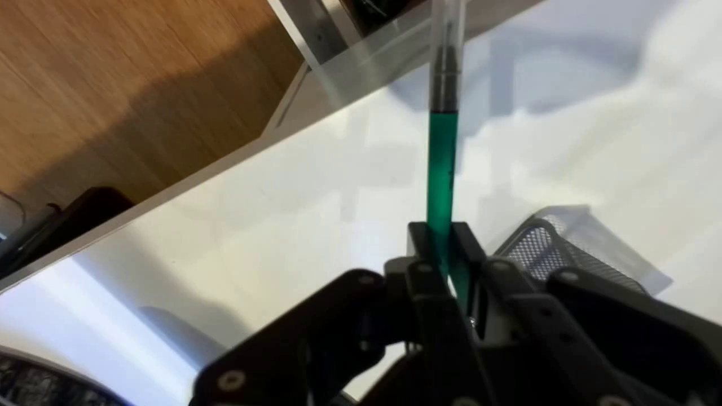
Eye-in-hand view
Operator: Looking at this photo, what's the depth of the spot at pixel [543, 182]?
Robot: About 0.263 metres.
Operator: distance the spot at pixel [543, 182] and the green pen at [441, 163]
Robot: About 0.135 metres.
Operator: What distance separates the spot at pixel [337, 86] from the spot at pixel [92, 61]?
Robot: About 0.946 metres.
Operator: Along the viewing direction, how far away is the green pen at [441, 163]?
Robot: About 0.158 metres.
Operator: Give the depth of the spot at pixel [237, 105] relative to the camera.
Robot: About 1.023 metres.
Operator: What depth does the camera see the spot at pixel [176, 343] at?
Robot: About 0.383 metres.
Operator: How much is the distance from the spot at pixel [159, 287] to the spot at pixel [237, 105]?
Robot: About 0.766 metres.
